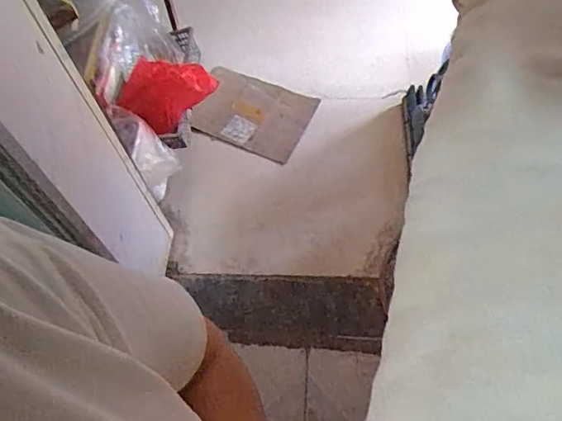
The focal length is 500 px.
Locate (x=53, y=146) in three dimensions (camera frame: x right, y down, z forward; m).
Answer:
(-0.465, -0.131, 1.024)

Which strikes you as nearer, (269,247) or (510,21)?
(510,21)

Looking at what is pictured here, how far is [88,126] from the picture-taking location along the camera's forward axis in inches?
41.76

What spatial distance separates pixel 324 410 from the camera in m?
1.35

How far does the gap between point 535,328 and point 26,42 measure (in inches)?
36.65

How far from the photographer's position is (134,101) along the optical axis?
1.46 m

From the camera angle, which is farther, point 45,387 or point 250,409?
point 250,409

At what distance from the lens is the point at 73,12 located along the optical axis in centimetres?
92.7

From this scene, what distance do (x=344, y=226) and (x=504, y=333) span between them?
140.1 cm

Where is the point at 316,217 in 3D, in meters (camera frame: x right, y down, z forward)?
(0.114, 0.023, 1.623)

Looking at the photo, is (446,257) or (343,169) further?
(343,169)

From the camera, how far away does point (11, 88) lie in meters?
0.92

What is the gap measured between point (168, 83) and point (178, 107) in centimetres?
7.4

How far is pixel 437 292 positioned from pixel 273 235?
1.39 m

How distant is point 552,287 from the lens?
189mm

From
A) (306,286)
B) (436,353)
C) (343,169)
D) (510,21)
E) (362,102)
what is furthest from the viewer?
(362,102)

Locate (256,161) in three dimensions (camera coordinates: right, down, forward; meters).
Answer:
(-0.084, -0.168, 1.716)

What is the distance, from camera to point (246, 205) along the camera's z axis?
1655mm

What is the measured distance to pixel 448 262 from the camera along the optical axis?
0.724 ft

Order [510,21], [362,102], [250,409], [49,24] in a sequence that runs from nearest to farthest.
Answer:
[510,21], [250,409], [49,24], [362,102]

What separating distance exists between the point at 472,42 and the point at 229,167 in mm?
1441

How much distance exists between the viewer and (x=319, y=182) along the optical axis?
5.485 feet

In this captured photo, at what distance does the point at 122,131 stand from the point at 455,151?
4.085ft
